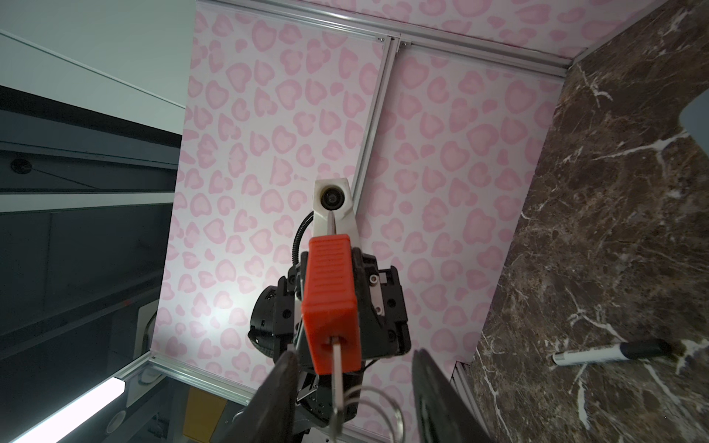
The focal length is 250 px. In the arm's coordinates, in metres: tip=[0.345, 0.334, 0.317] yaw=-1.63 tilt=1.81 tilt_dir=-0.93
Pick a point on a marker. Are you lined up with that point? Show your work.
Marker: at (646, 348)
Spot straight below the gripper: (350, 364)
Gap right in the image ≈ 0.095 m
Gap up in the image ≈ 0.171 m
Image right, in the arm's axes = (cos(yaw), sin(yaw)) = (cos(-1.63), sin(-1.63)) = (-0.059, -0.998)
Image up, in the arm's axes = (-sin(yaw), cos(yaw)) = (0.998, -0.059)
Move = gap right × image right + gap up × image up = 0.095 × (-0.059, -0.998) + 0.171 × (0.998, -0.059) = (0.165, -0.105) m
New position = tip + move = (0.345, 0.334) + (0.165, -0.105) = (0.510, 0.229) m
Distance to move = √(0.165² + (-0.105)²) = 0.196 m
Lined up (within 0.02 m)? 0.196 ≥ 0.02, so no
